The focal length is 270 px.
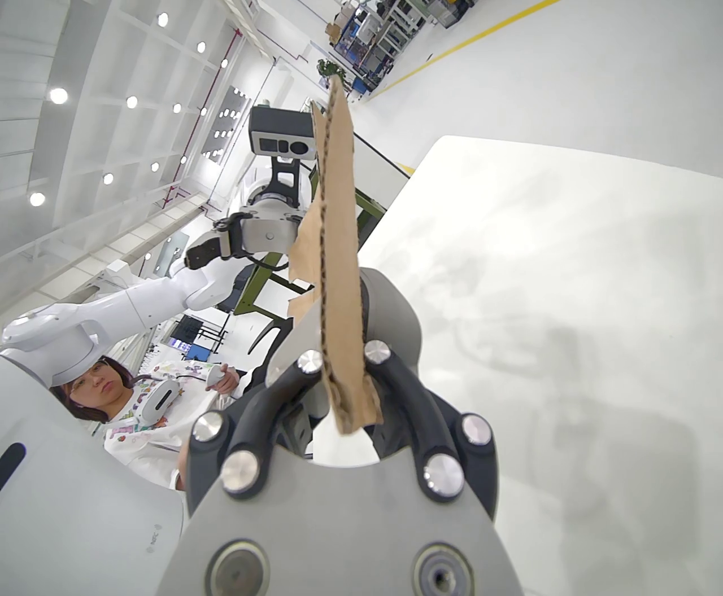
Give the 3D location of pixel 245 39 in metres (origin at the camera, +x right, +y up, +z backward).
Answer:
(-2.415, 5.412, -5.675)

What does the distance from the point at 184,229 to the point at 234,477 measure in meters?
7.255

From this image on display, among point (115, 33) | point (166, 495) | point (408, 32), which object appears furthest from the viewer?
point (115, 33)

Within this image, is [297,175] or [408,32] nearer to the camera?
[297,175]

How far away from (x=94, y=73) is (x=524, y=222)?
231.95 inches

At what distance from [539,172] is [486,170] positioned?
0.344ft

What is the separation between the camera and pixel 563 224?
26.7 cm

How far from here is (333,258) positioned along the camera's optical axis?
0.266ft

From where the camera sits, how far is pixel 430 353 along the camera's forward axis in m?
0.352

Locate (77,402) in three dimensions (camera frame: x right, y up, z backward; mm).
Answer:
(-824, -357, -734)

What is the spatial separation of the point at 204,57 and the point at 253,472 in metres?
7.650

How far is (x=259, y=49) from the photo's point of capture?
226.26 inches

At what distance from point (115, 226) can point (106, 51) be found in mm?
3038

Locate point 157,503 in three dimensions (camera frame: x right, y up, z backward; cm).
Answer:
(-32.0, -35.8, -40.1)

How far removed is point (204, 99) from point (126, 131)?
2.112 meters

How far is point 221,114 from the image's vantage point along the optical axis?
605.7 cm

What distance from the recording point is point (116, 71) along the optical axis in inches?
149.94

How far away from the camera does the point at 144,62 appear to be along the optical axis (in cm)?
416.8

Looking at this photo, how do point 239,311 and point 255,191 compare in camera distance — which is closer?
point 255,191

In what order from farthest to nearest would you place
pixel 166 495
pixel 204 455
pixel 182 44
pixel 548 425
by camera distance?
pixel 182 44 > pixel 166 495 > pixel 548 425 > pixel 204 455

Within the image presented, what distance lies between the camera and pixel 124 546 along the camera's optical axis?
0.327 m

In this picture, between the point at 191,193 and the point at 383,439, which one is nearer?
the point at 383,439

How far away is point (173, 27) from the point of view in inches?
167.42
